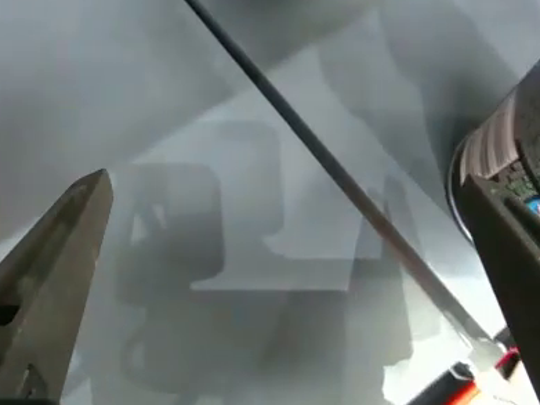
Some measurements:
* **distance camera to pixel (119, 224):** 17.4 cm
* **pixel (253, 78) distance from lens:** 19.9 cm
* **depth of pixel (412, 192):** 18.3 cm
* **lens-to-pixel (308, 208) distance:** 18.0 cm
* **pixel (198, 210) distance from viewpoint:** 17.7 cm
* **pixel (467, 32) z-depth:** 20.9 cm
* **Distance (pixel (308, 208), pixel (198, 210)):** 4.3 cm
